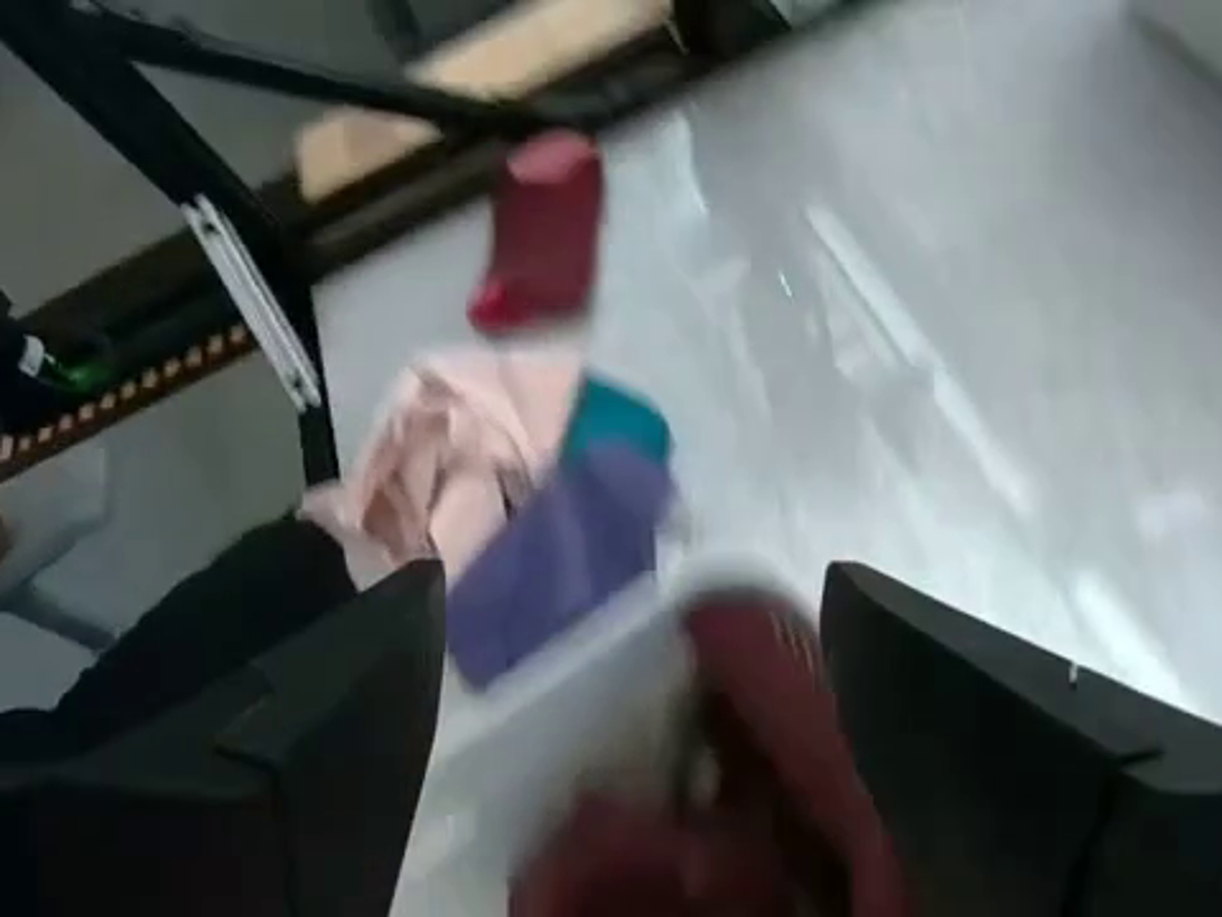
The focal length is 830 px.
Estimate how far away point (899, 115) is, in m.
0.51
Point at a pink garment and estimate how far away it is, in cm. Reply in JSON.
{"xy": [456, 457], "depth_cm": 44.0}
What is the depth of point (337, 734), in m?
0.07
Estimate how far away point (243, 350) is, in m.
0.63
